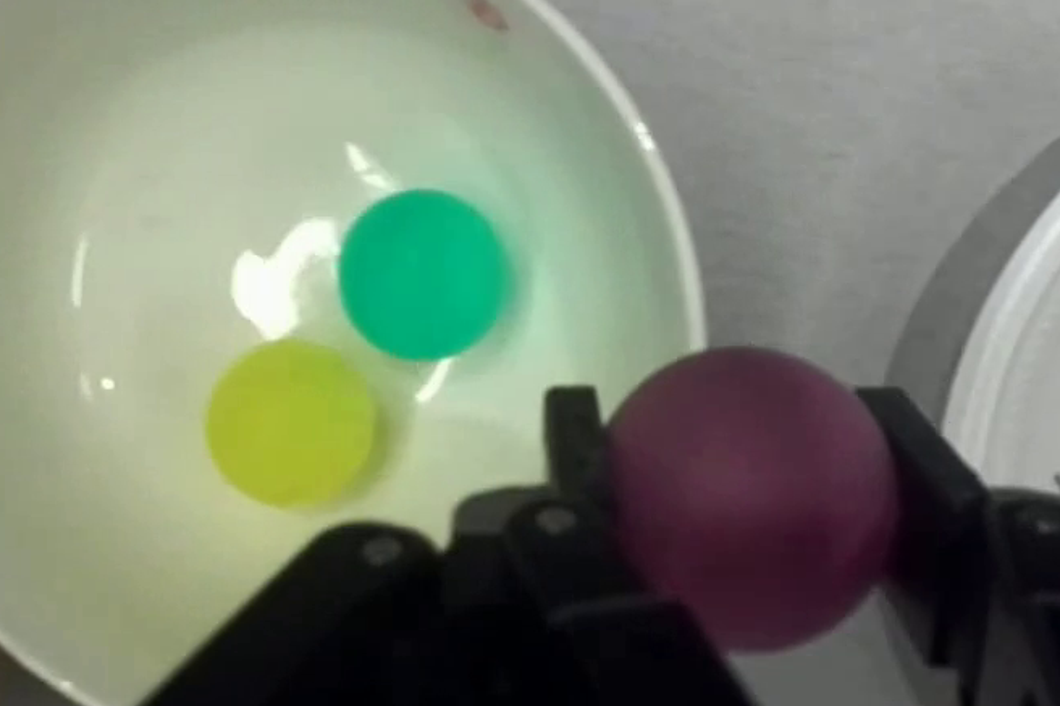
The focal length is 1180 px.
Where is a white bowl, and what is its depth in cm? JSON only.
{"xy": [248, 58], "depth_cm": 28.5}
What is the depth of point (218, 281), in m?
0.304
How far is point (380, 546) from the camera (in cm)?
11.9
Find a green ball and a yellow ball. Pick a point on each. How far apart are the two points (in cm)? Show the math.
Green ball: pixel (420, 256), depth ≈ 27.8 cm
Yellow ball: pixel (291, 401), depth ≈ 28.7 cm
Gap across the image ≈ 4.7 cm
Depth gap = 28.7 - 27.8 = 0.9 cm
Distance = √(gap across the image² + depth gap²) = √(4.7² + 0.9²) = 4.8 cm
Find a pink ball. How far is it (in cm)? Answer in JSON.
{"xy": [750, 458], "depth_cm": 14.6}
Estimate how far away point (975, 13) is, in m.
0.283
